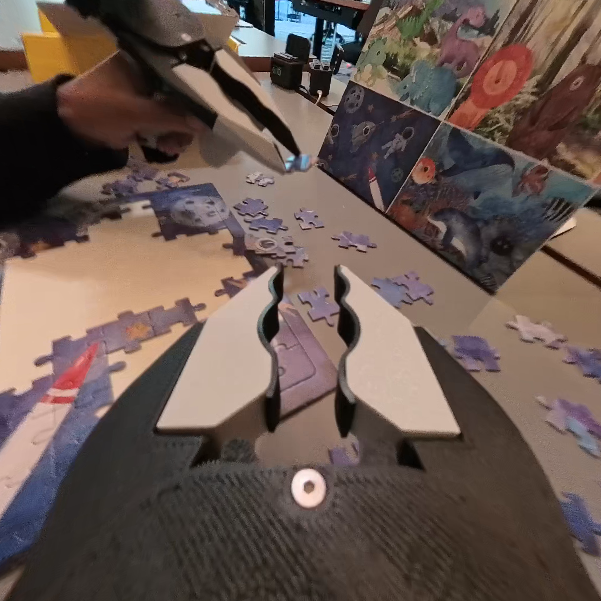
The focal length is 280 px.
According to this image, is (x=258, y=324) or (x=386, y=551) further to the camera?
(x=258, y=324)

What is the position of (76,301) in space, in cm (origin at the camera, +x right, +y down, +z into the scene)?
(-17.8, 0.0, 23.2)

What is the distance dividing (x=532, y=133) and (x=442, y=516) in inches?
12.47

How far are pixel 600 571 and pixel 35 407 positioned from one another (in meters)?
0.329

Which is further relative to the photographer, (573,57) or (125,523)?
(573,57)

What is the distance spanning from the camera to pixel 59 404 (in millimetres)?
182

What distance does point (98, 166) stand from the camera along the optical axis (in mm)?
277

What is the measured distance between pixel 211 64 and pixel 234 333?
25.6 centimetres

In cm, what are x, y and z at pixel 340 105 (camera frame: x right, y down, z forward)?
(5.5, -26.5, 37.4)

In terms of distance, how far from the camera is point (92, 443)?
0.206 feet

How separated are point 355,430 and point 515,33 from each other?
14.10 inches

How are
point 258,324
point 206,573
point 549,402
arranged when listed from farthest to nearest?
point 549,402 > point 258,324 > point 206,573

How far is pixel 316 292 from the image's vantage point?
25.8 cm

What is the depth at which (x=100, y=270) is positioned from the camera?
25.4 centimetres

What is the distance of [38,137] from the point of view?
242mm

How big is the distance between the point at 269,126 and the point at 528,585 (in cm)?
29.3

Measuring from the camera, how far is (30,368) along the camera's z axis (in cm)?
19.6

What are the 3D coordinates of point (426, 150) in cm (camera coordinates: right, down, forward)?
(13.9, -16.6, 30.2)

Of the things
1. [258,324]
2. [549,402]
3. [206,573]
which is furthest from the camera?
[549,402]

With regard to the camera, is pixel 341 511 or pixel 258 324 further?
pixel 258 324

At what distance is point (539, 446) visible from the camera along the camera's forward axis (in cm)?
18.5

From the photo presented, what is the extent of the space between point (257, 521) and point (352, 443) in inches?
5.82

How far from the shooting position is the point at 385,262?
0.294 metres
